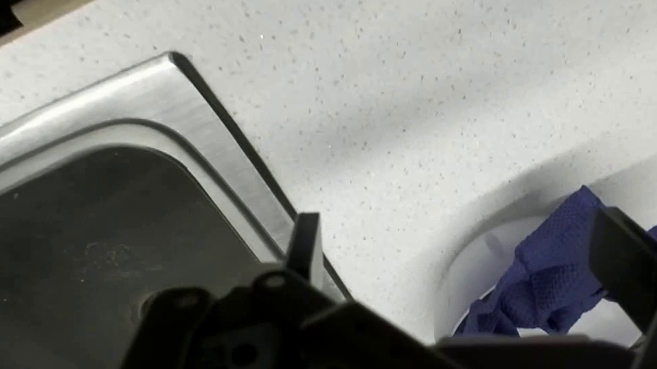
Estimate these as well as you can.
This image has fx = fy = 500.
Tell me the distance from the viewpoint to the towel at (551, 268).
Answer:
37.2cm
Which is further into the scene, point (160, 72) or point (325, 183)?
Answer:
point (325, 183)
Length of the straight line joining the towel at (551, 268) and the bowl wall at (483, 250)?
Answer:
8.2cm
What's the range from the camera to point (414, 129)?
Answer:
39.1cm
